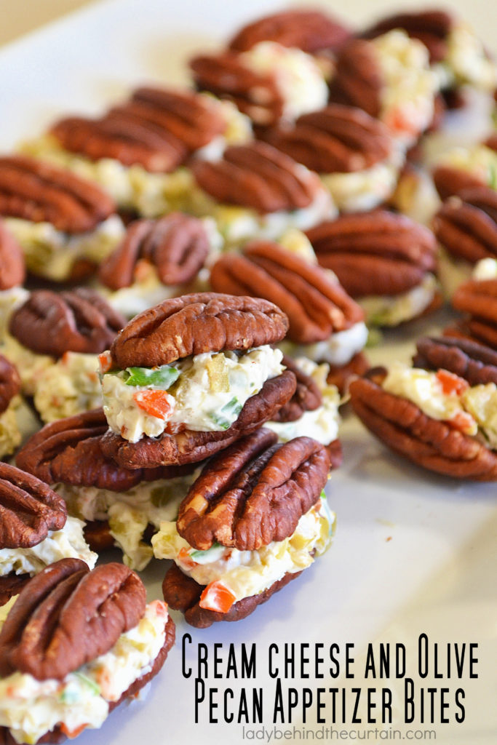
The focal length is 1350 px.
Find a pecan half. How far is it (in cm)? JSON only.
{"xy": [201, 440], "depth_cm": 22.1}
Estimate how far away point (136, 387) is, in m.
0.22
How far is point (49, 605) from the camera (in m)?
0.20
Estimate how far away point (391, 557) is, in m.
0.24
